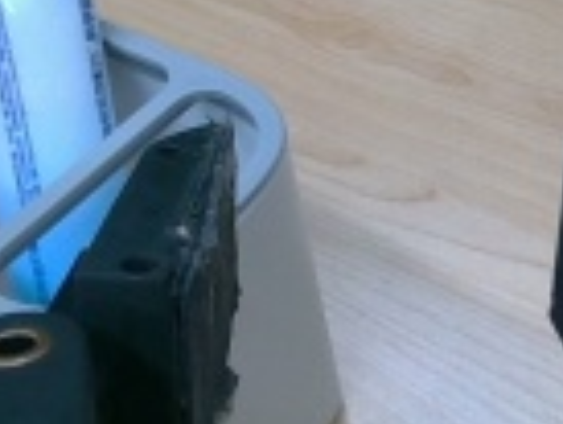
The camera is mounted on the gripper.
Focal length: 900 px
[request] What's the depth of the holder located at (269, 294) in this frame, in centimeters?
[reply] 20.5
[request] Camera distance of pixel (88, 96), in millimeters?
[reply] 217
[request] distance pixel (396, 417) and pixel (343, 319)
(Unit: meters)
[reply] 0.039
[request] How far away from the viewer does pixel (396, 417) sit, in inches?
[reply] 10.5
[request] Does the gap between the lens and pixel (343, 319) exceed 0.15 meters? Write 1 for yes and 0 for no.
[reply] 1
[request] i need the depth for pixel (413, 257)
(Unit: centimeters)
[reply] 30.2
